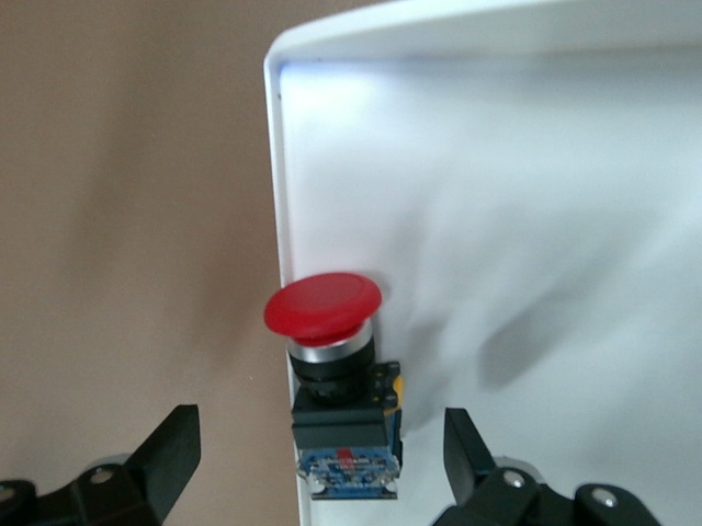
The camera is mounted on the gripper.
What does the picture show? A red push button lies at the edge of a white tray-like surface on a brown background, with two black gripper fingers at the bottom of the view.
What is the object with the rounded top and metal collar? It is a red mushroom-style push button.
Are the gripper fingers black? Yes, the gripper fingers are black.
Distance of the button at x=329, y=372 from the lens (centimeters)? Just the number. 14.9
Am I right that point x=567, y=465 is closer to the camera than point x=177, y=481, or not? Nope
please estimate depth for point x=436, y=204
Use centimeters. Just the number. 15.2
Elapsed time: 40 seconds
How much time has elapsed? 40 seconds
